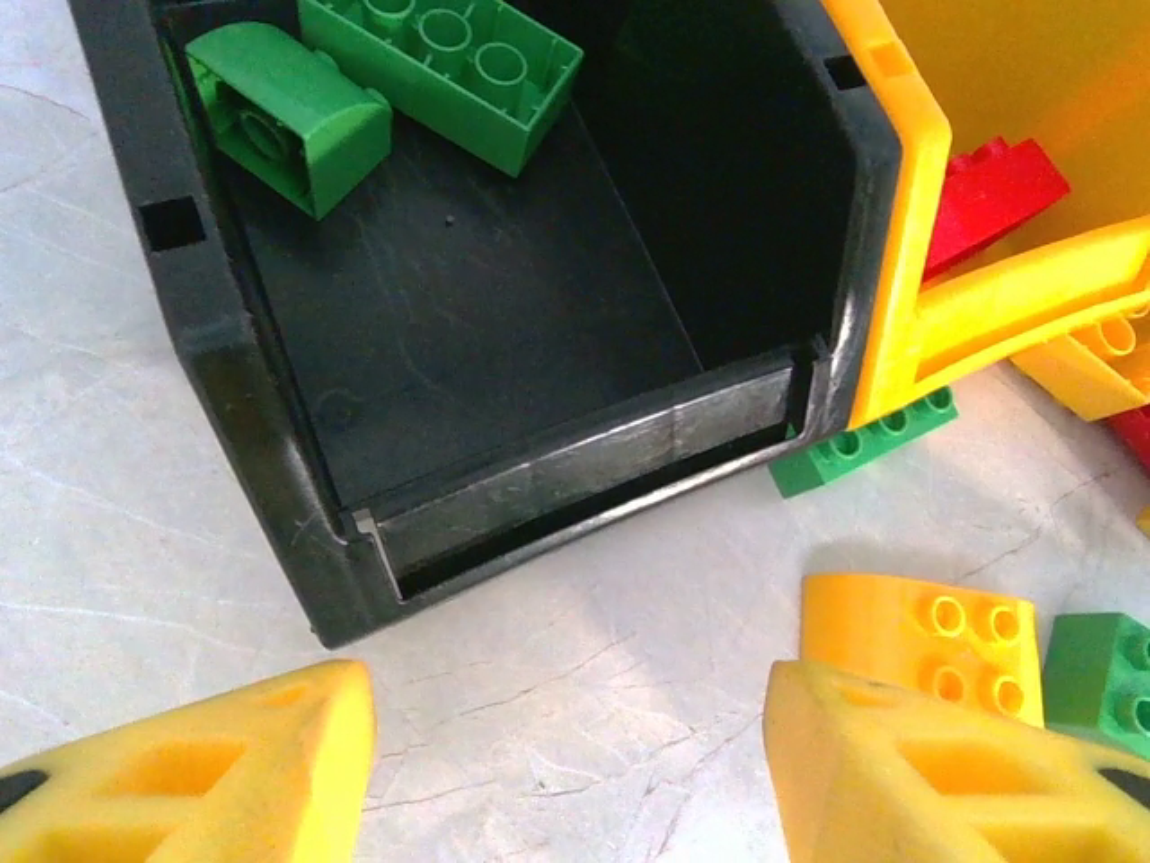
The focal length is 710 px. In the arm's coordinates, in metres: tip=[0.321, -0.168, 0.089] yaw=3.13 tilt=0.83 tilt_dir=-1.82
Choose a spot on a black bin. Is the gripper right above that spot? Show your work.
Black bin: at (457, 373)
Where the gripper would land: (489, 694)
Gap right in the picture ~ -0.012 m
Gap up in the picture ~ 0.074 m
Picture right, in the arm's axes = (cos(yaw), sin(yaw)) = (cos(3.13), sin(3.13)) = (-1.000, 0.012)
Picture up, in the arm's axes = (-sin(yaw), cos(yaw)) = (-0.012, -1.000)
Move = gap right * picture right + gap up * picture up = -0.012 * (-1.000, 0.012) + 0.074 * (-0.012, -1.000) = (0.011, -0.074) m
Target = tip + move = (0.321, -0.168) + (0.011, -0.074) = (0.332, -0.242) m
Length of the move = sqrt(0.011**2 + (-0.074)**2) = 0.075 m
Lined up (within 0.02 m)? 0.075 >= 0.02, so no
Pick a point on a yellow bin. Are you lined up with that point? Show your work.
Yellow bin: at (1052, 72)
Where the gripper would land: (489, 694)
Gap right in the picture ~ 0.151 m
Gap up in the picture ~ 0.169 m
Picture right, in the arm's axes = (cos(yaw), sin(yaw)) = (cos(3.13), sin(3.13)) = (-1.000, 0.012)
Picture up, in the arm's axes = (-sin(yaw), cos(yaw)) = (-0.012, -1.000)
Move = gap right * picture right + gap up * picture up = 0.151 * (-1.000, 0.012) + 0.169 * (-0.012, -1.000) = (-0.153, -0.167) m
Target = tip + move = (0.321, -0.168) + (-0.153, -0.167) = (0.168, -0.335) m
Length of the move = sqrt((-0.153)**2 + (-0.167)**2) = 0.226 m
Lined up (within 0.02 m)? 0.226 >= 0.02, so no
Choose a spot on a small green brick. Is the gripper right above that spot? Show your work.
Small green brick: at (800, 471)
Where the gripper would land: (489, 694)
Gap right in the picture ~ 0.074 m
Gap up in the picture ~ 0.053 m
Picture right, in the arm's axes = (cos(yaw), sin(yaw)) = (cos(3.13), sin(3.13)) = (-1.000, 0.012)
Picture up, in the arm's axes = (-sin(yaw), cos(yaw)) = (-0.012, -1.000)
Move = gap right * picture right + gap up * picture up = 0.074 * (-1.000, 0.012) + 0.053 * (-0.012, -1.000) = (-0.075, -0.052) m
Target = tip + move = (0.321, -0.168) + (-0.075, -0.052) = (0.246, -0.220) m
Length of the move = sqrt((-0.075)**2 + (-0.052)**2) = 0.091 m
Lined up (within 0.02 m)? 0.091 >= 0.02, so no
